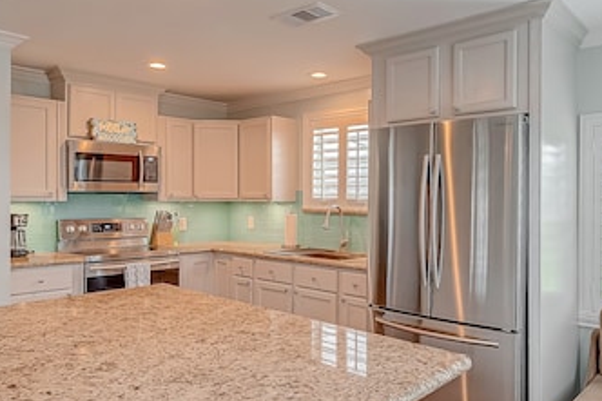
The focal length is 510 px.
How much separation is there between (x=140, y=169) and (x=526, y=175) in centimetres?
332

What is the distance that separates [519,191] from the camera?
2.64 meters

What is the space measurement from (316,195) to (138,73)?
181 cm

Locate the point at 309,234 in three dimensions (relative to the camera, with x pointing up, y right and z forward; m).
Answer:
(-0.33, 0.10, 4.91)

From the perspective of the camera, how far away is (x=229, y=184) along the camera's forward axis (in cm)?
519

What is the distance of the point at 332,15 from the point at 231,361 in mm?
2100

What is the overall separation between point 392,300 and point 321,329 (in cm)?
151

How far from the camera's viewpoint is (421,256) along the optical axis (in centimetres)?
300

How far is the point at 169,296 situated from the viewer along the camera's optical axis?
2.30 metres

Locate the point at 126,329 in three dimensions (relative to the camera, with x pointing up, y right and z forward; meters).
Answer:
(-0.43, -0.58, 1.77)

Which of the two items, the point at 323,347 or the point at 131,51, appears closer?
the point at 323,347

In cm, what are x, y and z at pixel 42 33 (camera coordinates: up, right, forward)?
(105, -162, 336)

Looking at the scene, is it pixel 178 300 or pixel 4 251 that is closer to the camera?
pixel 178 300

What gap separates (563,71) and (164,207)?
3866 millimetres

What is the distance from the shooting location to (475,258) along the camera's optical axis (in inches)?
110

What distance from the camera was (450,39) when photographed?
2.94 meters

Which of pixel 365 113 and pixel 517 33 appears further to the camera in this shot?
pixel 365 113

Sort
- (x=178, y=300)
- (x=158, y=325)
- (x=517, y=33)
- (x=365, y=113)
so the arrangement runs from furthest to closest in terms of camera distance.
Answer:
(x=365, y=113) → (x=517, y=33) → (x=178, y=300) → (x=158, y=325)

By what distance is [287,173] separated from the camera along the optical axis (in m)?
4.96

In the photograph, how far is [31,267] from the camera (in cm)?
381

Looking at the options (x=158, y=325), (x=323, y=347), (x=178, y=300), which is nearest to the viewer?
(x=323, y=347)

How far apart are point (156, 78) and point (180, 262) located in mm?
1624

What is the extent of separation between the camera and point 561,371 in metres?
2.88
